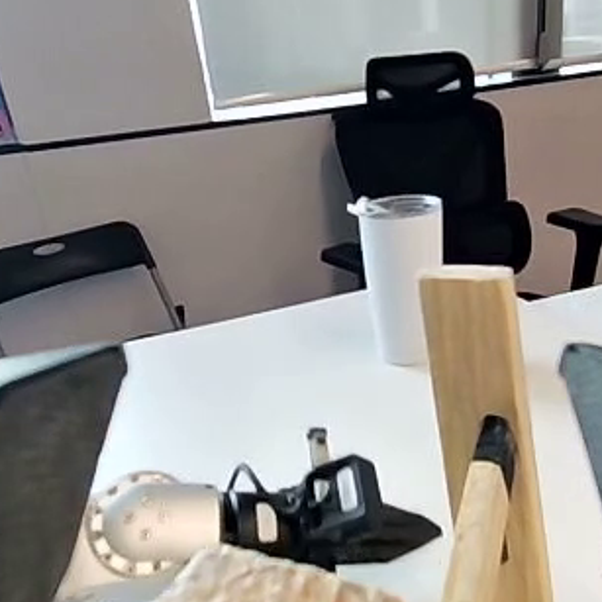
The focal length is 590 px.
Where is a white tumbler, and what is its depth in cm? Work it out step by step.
Location: (401, 226)
Edge pixels: (394, 197), (411, 363)
Size in pixels = √((411 − 394)² + (363 − 197)²) = 167 px
True size ≈ 17.5 cm
Depth = focal length × true size ÷ size in pixels = 590 × 17.5 ÷ 167 = 61.8 cm
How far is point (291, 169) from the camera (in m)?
1.586
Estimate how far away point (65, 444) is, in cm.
7.8
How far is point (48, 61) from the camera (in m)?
1.342
